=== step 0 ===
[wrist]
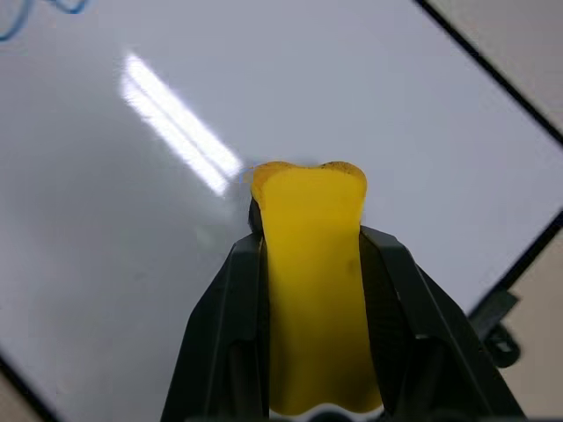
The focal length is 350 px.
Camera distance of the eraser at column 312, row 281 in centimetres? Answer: About 8.8 cm
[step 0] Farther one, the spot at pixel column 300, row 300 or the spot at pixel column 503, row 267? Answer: The spot at pixel column 503, row 267
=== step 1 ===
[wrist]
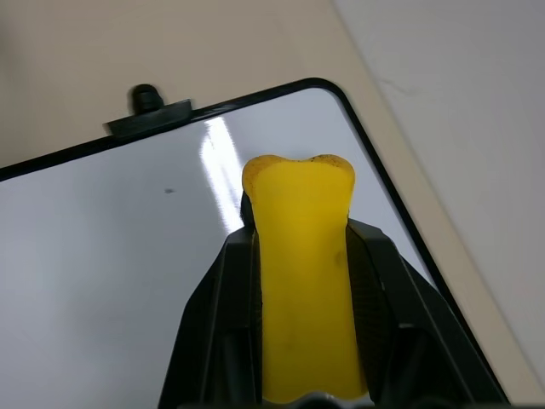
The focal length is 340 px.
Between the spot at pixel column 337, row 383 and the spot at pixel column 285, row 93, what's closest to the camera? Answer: The spot at pixel column 337, row 383
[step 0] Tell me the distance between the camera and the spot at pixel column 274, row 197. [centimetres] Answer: About 9.5 cm
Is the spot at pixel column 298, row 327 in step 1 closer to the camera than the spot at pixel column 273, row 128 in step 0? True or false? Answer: True
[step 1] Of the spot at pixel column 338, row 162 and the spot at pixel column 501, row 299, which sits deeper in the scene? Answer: The spot at pixel column 501, row 299
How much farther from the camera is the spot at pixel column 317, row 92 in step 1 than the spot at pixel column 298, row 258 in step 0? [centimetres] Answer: 4.8 cm
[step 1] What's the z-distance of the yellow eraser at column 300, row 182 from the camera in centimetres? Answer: About 9.4 cm
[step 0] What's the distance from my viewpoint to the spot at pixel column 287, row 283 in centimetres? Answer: About 8.8 cm
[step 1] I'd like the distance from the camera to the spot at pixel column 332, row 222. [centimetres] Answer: About 9.2 cm
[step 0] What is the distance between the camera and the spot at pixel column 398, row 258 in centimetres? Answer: About 7.7 cm
